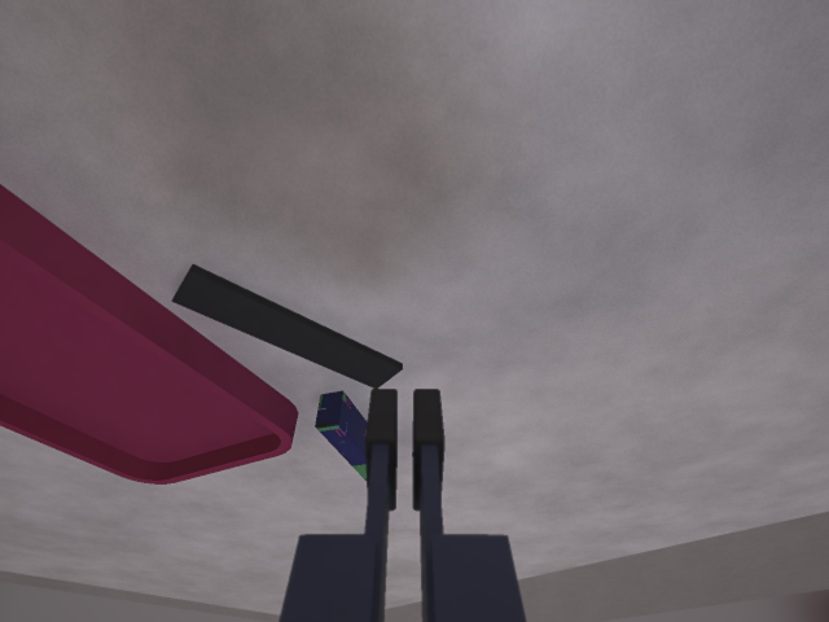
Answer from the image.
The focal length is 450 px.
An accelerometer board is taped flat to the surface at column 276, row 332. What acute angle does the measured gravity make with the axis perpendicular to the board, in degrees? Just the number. 0
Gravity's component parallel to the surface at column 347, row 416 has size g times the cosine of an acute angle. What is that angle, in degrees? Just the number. 0
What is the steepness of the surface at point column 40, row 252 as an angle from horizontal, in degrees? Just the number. 90
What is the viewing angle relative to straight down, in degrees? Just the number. 47
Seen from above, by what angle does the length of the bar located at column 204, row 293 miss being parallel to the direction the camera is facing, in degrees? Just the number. 52
